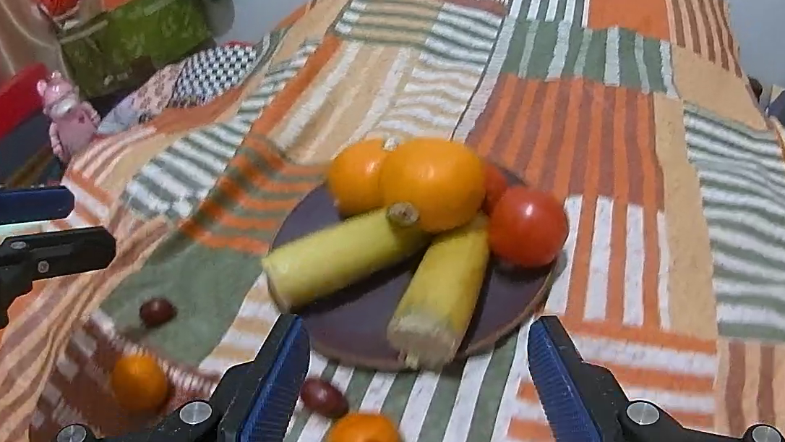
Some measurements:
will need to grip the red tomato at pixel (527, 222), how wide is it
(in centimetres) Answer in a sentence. Measured across, the red tomato at pixel (527, 222) comes to 4.5 cm.
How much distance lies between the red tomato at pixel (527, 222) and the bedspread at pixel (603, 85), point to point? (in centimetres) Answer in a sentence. The actual distance between the red tomato at pixel (527, 222) and the bedspread at pixel (603, 85) is close to 26.6 cm.
